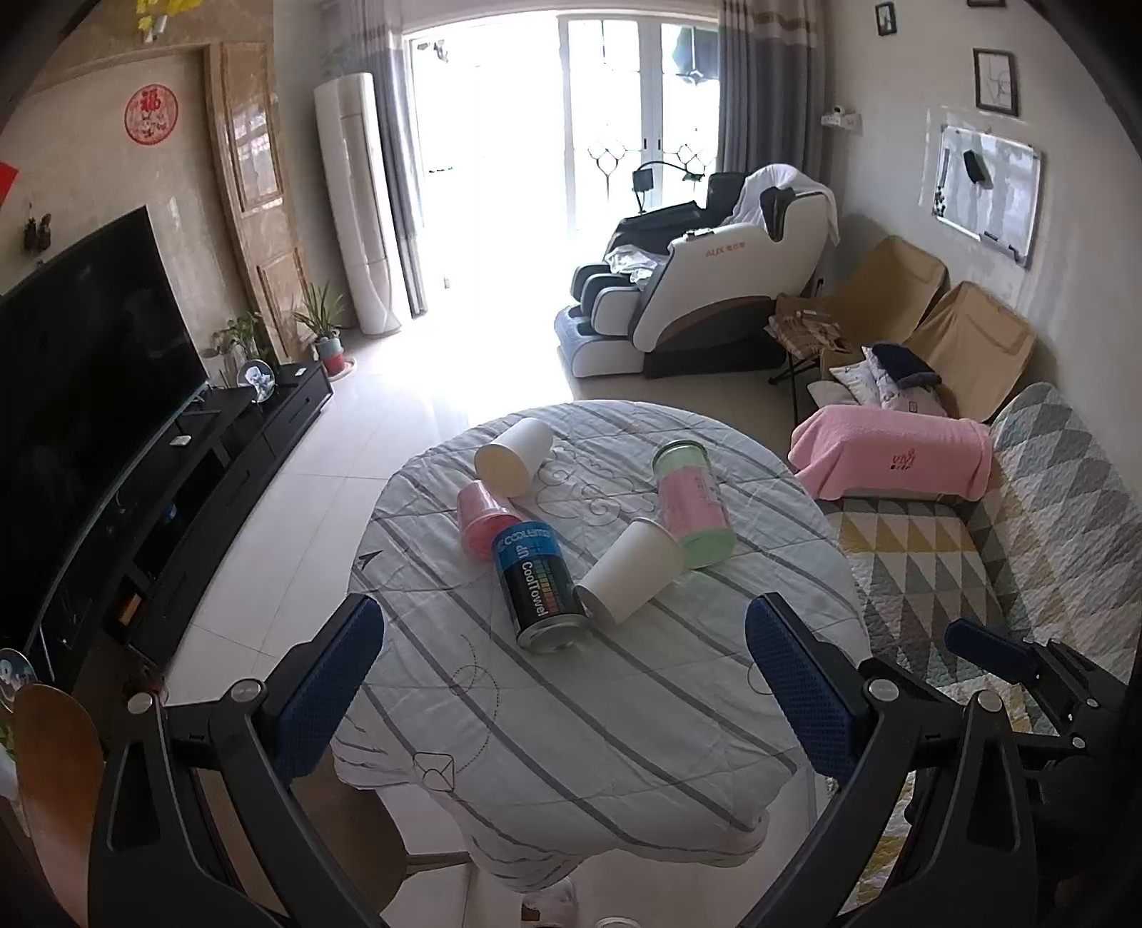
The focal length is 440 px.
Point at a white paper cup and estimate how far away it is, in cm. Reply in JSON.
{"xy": [509, 459], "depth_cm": 48.6}
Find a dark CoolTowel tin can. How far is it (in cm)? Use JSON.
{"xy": [549, 619], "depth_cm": 34.0}
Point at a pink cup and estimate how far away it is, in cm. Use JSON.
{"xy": [482, 513], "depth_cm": 42.8}
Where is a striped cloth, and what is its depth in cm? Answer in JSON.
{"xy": [648, 739], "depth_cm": 30.8}
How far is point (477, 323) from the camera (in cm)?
258.6
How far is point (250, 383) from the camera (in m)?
1.504
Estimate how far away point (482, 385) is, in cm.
205.3
